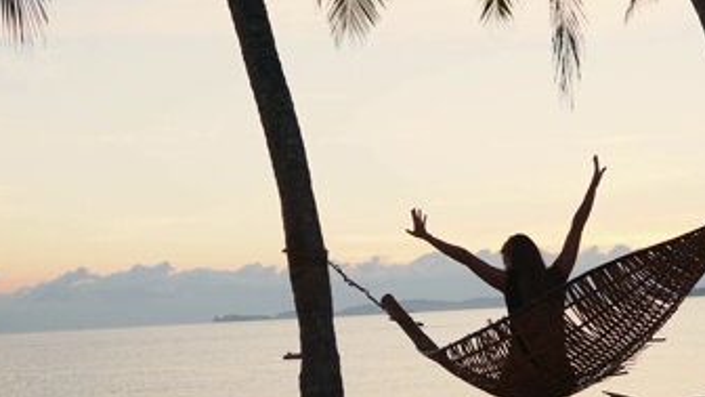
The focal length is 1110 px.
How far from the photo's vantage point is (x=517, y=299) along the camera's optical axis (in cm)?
474

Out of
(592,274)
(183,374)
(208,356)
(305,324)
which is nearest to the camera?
(592,274)

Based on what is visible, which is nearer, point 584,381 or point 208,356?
point 584,381

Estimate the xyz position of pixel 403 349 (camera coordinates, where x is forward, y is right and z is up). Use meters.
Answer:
(62.83, 2.92, -8.49)

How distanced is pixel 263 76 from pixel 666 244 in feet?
7.58

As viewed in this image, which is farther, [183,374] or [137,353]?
[137,353]

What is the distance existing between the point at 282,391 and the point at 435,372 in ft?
24.3

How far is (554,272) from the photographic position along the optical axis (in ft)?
15.3

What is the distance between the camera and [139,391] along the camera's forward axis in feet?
124

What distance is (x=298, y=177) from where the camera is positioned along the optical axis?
5.57 metres

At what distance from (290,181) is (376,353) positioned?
5138 cm

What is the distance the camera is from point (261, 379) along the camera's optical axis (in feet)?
138

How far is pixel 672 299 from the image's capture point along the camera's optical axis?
4.28 meters

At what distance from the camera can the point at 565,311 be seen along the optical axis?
4.20 m

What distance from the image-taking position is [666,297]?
14.0 ft

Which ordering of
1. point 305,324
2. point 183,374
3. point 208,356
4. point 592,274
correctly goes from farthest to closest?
point 208,356
point 183,374
point 305,324
point 592,274

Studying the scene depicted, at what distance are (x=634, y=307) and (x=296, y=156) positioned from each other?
2.00 m

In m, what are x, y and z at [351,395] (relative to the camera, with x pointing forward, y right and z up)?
(29.60, -0.01, -5.19)

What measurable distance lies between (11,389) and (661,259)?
42320 millimetres

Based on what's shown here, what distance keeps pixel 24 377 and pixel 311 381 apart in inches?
1976

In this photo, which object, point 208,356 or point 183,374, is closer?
point 183,374

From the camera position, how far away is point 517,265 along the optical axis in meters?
4.73

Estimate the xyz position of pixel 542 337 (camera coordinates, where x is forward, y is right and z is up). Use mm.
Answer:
(4243, 729, -530)
